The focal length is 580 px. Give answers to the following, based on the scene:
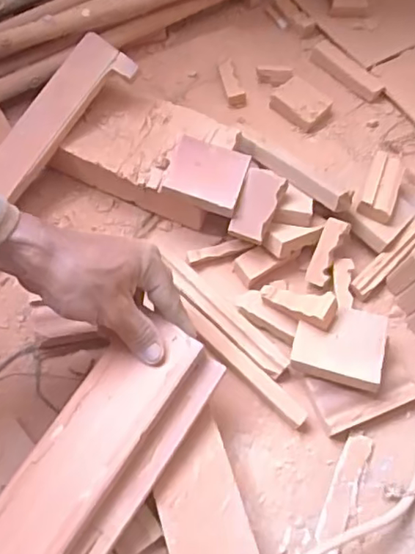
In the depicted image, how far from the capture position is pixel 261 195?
525 mm

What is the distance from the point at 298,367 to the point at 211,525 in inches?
5.54

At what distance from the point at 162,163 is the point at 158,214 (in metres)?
0.056

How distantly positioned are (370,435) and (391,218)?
0.193m

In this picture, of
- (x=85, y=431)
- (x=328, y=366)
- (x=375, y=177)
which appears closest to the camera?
(x=85, y=431)

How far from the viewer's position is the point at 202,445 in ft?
1.520

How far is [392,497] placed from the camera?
0.490 meters

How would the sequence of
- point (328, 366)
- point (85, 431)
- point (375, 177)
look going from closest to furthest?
point (85, 431) < point (328, 366) < point (375, 177)

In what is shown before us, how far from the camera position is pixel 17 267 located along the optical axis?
14.69 inches

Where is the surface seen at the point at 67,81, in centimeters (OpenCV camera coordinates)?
(-13.2, -18.6, 53.2)

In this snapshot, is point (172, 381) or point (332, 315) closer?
point (172, 381)

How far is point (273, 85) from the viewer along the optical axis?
2.130ft

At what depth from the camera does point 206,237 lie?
0.573 m

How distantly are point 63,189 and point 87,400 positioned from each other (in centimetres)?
24.3

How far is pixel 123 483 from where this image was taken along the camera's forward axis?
43.0cm

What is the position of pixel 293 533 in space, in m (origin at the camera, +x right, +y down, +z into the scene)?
(0.066, 0.197, 0.479)

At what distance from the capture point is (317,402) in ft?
1.657

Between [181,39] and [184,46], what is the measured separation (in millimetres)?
11

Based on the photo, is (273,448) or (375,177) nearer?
(273,448)

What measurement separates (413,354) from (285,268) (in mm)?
137

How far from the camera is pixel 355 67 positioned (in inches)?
25.88

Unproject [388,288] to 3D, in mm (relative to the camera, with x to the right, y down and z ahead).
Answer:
(166, 9, 556)

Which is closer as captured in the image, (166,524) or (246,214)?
(166,524)
